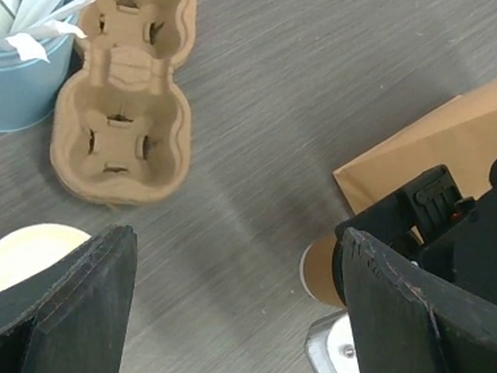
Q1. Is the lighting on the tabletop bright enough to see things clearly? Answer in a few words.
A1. Yes, evenly lit.

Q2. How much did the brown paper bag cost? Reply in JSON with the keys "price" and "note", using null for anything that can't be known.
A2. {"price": null, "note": "The photo doesn't show what it cost, so I can't tell."}

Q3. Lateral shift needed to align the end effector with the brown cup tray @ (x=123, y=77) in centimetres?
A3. 9.4 centimetres to the left

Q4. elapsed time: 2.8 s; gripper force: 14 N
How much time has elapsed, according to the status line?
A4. The elapsed time is 2.8 s.

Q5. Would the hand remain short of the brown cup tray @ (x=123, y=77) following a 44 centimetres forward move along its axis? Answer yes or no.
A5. No

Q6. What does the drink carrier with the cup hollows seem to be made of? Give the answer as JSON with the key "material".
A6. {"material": "moulded paper pulp or cardboard"}

